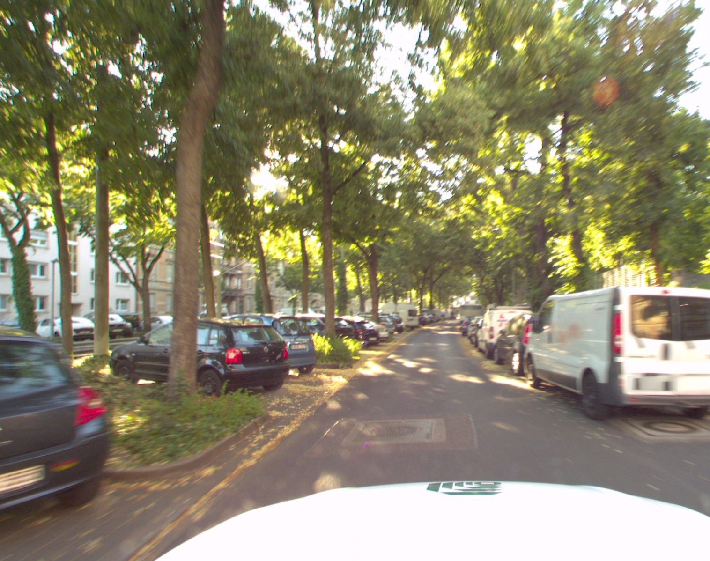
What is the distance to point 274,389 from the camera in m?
9.80

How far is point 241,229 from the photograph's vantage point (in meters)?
16.3

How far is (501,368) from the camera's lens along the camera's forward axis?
41.8 ft

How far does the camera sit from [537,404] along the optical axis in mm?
7300

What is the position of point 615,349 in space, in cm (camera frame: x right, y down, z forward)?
(352, 90, 551)

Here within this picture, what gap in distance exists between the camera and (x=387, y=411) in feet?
24.7

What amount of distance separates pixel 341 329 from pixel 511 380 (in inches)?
359

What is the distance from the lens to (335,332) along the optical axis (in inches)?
609

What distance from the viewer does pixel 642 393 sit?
17.7 ft

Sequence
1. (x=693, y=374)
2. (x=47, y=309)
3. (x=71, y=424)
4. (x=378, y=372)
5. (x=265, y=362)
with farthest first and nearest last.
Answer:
(x=47, y=309), (x=378, y=372), (x=265, y=362), (x=693, y=374), (x=71, y=424)

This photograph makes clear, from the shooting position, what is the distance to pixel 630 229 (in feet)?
43.0

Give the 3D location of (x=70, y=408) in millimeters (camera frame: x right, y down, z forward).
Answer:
(-2014, 947, 3859)

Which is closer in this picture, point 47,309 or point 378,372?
point 378,372

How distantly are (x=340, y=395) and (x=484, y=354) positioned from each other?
32.7ft

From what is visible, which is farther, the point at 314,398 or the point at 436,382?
the point at 436,382

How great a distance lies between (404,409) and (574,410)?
9.44 feet

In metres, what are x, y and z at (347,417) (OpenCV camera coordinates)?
(-0.07, 2.19, 7.48)

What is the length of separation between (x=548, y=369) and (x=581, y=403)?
1.59 meters

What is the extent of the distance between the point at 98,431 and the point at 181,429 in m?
1.57

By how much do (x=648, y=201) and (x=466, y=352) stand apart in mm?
9434

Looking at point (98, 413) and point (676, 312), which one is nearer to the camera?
point (98, 413)

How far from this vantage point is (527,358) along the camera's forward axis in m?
9.58

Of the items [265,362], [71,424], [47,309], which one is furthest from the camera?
[47,309]
